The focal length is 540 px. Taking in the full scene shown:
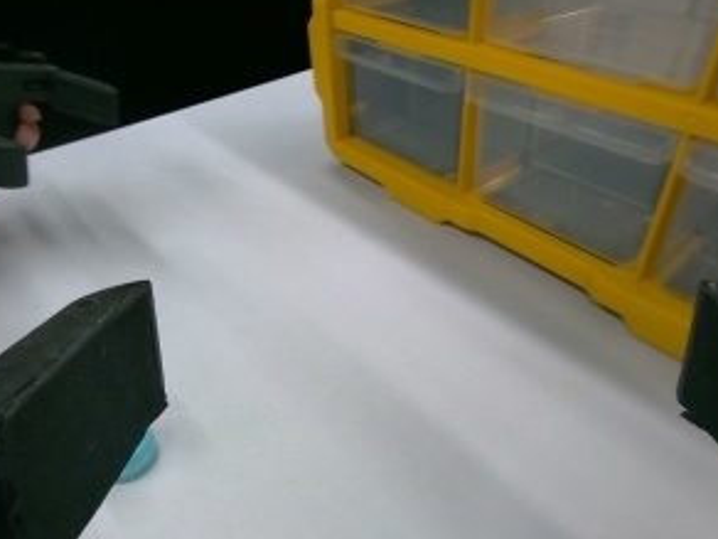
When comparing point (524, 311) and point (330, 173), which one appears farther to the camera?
point (330, 173)

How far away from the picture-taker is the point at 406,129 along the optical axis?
1.210ft

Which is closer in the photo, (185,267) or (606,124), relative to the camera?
(606,124)

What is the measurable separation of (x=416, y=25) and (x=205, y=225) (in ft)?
0.637

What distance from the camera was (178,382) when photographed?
268 millimetres

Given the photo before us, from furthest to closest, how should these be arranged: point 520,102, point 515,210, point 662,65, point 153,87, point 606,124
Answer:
point 153,87 → point 515,210 → point 520,102 → point 606,124 → point 662,65

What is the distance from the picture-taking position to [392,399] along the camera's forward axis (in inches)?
9.93

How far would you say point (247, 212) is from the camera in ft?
1.276

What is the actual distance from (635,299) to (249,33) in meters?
1.449

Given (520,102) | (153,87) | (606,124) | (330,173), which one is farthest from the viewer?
(153,87)

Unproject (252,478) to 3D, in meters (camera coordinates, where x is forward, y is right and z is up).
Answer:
(0.225, -0.045, -0.088)

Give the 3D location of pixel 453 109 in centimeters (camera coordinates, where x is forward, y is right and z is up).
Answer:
(32.3, 5.8, 9.8)

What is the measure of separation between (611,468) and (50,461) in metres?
0.217

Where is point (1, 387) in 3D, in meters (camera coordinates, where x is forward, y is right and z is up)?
(0.061, -0.041, -0.013)

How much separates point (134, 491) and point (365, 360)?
11.8 centimetres

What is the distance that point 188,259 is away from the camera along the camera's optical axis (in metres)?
0.348

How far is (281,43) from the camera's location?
5.113ft

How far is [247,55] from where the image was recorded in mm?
1499

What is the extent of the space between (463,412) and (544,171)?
0.463 feet

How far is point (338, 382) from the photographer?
26.3cm

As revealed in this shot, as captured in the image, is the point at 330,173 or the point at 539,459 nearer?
the point at 539,459

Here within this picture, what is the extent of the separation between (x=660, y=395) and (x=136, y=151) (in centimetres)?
44.3

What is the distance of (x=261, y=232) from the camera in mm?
369
